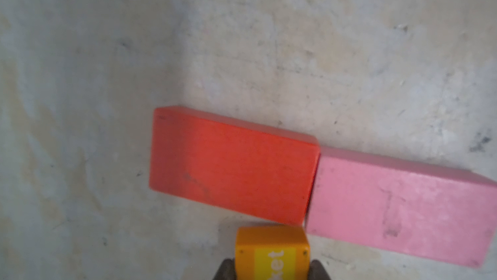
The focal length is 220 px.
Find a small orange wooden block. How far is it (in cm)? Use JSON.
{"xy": [271, 249], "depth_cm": 8.0}
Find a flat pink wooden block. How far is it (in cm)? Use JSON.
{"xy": [404, 208], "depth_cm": 7.3}
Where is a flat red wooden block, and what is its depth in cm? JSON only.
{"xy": [231, 166], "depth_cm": 7.6}
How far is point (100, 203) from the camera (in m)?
0.102
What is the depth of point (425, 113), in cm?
7.9
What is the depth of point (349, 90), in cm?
8.1
